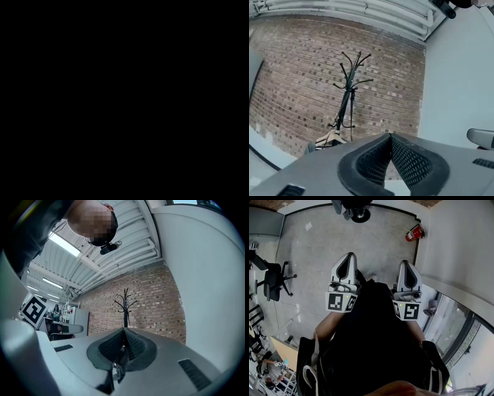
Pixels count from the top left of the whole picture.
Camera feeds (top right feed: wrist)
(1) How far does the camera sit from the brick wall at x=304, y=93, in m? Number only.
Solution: 1.064
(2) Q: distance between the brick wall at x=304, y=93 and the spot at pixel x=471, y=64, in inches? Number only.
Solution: 72.7
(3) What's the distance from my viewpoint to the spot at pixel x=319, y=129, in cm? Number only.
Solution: 103.4
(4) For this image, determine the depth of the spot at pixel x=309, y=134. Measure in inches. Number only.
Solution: 40.0
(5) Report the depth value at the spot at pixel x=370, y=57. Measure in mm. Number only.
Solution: 1196
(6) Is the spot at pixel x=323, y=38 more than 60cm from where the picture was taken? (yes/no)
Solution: Yes
